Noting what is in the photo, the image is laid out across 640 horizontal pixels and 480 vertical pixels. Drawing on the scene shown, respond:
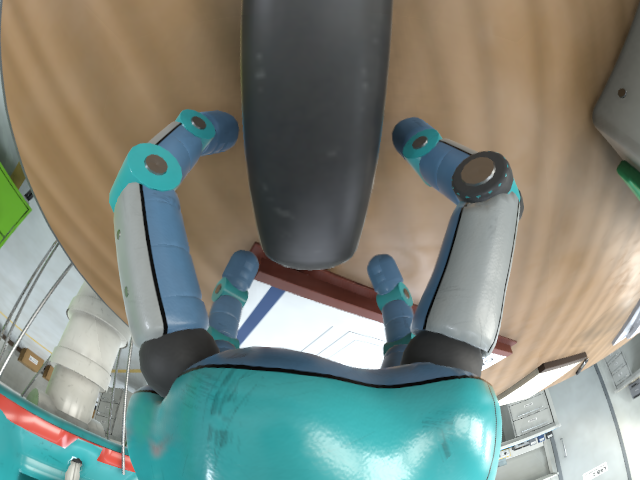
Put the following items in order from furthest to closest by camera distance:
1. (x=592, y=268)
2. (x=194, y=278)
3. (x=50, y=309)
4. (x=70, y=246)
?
(x=50, y=309) > (x=592, y=268) > (x=70, y=246) > (x=194, y=278)

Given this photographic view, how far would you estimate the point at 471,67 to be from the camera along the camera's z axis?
99 mm

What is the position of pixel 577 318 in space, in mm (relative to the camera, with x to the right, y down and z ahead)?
(325, 99, 259)

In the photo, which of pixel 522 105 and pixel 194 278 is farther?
pixel 522 105

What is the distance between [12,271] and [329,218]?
2715 millimetres

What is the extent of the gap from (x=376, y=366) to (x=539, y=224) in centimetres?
18.8

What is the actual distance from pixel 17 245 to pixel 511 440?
4434 millimetres

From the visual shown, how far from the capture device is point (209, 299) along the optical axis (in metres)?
0.205

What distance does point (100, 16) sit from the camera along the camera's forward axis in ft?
0.248

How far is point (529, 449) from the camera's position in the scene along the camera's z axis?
214.5 cm

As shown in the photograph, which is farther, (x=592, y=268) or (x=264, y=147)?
(x=592, y=268)

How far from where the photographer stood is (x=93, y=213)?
0.149 metres

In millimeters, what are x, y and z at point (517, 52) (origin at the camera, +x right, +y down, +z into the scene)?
(88, -84, 91)

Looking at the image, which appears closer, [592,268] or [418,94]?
[418,94]

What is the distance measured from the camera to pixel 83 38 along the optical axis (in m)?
0.080

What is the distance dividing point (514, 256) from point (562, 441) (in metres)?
4.021

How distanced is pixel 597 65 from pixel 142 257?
206mm

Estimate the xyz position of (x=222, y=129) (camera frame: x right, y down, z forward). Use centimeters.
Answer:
(-3.2, -3.7, 8.9)

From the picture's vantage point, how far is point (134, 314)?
0.145ft

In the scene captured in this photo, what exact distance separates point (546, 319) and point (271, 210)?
1.077 feet

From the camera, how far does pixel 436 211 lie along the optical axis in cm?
15.2

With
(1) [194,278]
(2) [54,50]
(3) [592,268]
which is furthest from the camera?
(3) [592,268]

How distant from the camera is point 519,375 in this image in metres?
0.376
